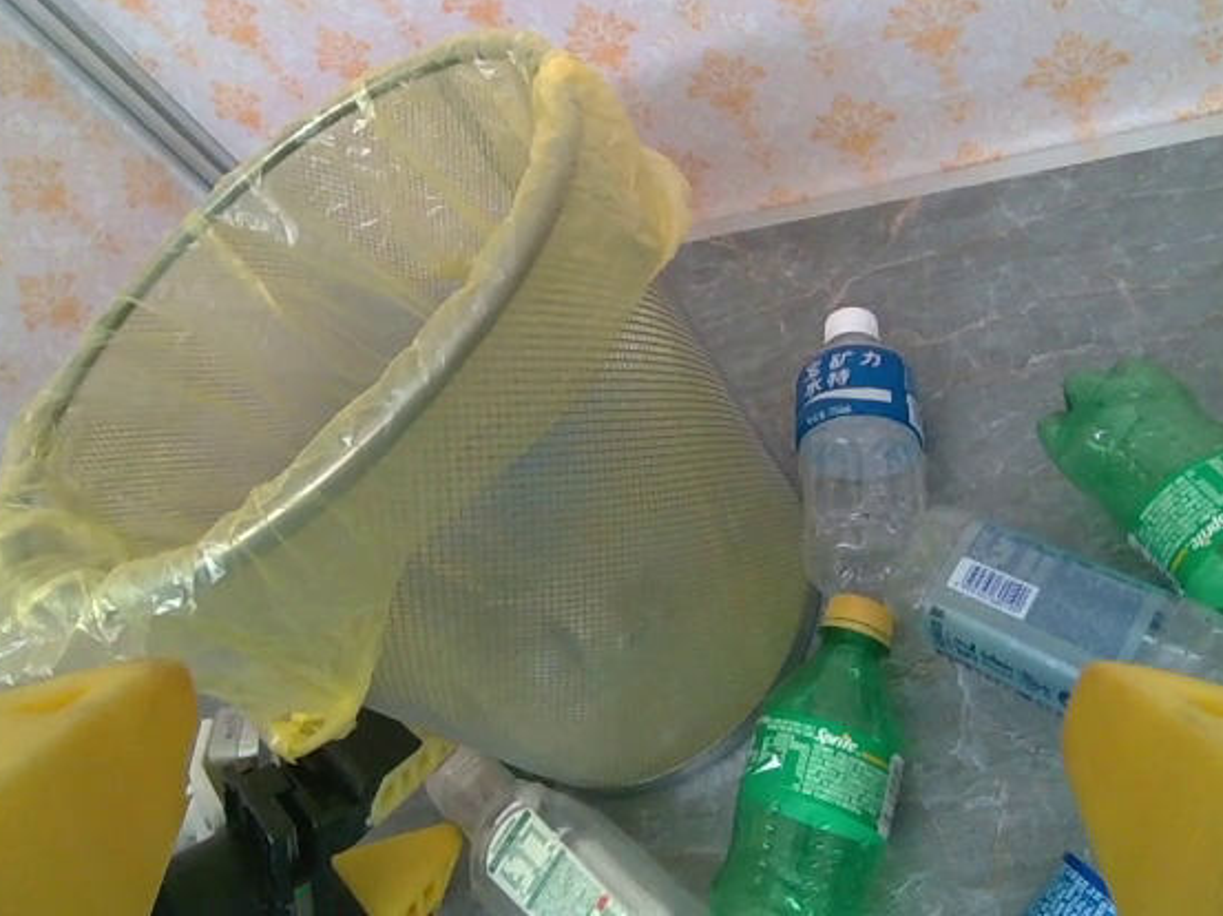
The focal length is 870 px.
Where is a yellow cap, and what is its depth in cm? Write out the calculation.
Pixel: (865, 616)
Endpoints: (827, 605), (892, 626)
Span in the image = √((892 - 827)² + (626 - 605)²) = 68 px
Real span ≈ 3.0 cm
Depth = focal length · real span / span in the image = 870 · 3.0 / 68 = 38.4 cm
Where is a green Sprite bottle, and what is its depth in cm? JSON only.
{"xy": [1204, 501], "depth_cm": 32.1}
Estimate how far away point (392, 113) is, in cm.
39.7
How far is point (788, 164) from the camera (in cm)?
65.2
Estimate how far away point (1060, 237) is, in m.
0.506
